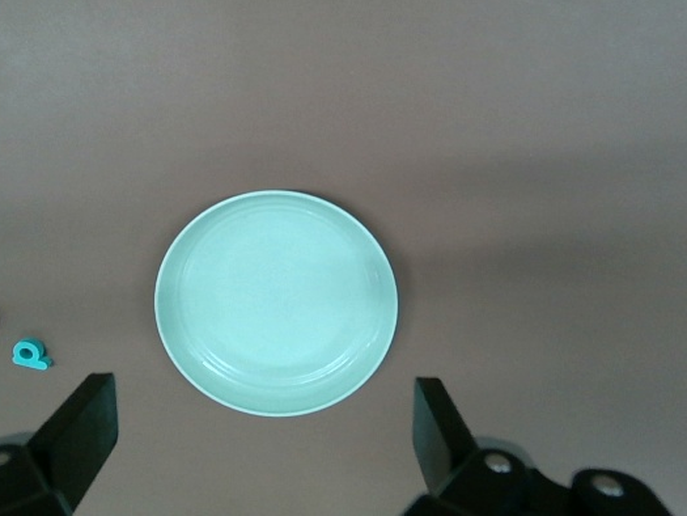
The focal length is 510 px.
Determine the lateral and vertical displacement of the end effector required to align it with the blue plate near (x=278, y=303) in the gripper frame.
0.008 metres left; 0.057 metres down

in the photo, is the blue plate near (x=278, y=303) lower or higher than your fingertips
Higher

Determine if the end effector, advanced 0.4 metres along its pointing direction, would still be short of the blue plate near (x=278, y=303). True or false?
False

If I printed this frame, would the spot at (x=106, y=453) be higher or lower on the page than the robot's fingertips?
Lower

